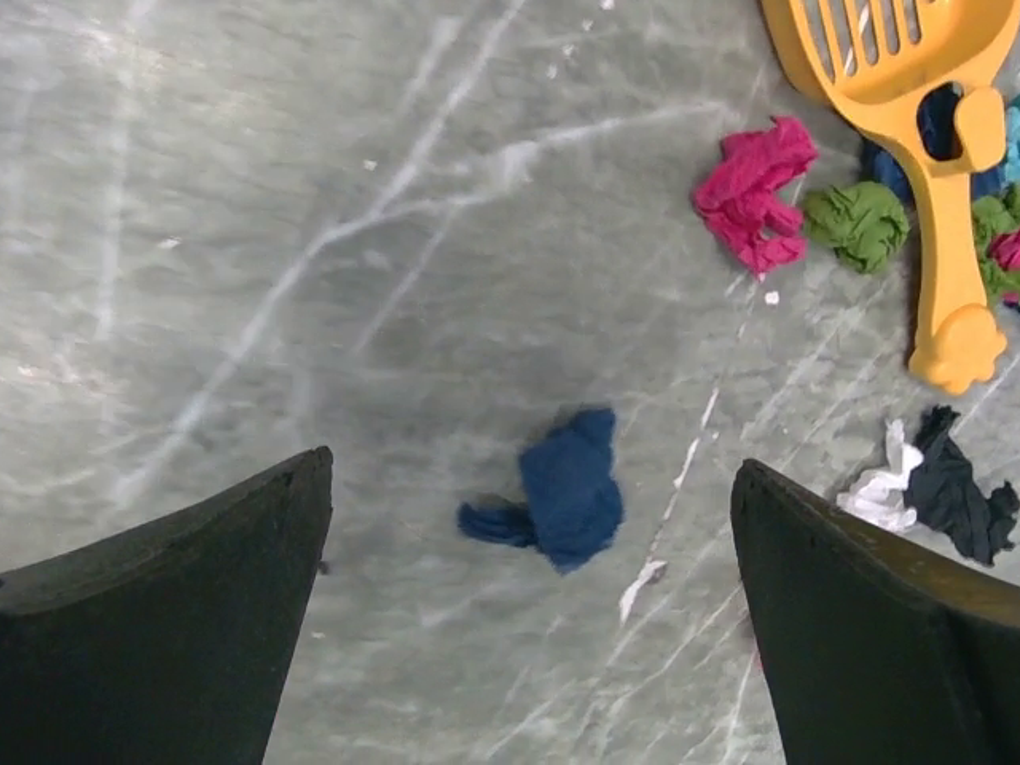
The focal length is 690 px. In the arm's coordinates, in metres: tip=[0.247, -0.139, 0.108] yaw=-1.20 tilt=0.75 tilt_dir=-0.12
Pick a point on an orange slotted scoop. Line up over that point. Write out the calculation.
Orange slotted scoop: pixel (914, 43)
Spot straight below the gripper: (424, 373)
Error right in the image ≈ 0.197 m
Error up in the image ≈ 0.123 m
Image right, in the arm's axes = (cos(yaw), sin(yaw)) = (cos(-1.20), sin(-1.20)) = (0.362, -0.932)
Image up, in the arm's axes = (-sin(yaw), cos(yaw)) = (0.932, 0.362)
Move = error right × image right + error up × image up = 0.197 × (0.362, -0.932) + 0.123 × (0.932, 0.362) = (0.186, -0.139) m
New position = tip + move = (0.247, -0.139) + (0.186, -0.139) = (0.433, -0.278) m
Distance to move = √(0.186² + (-0.139)²) = 0.232 m
Lined up before the move (within 0.02 m)? 0.232 ≥ 0.02, so no
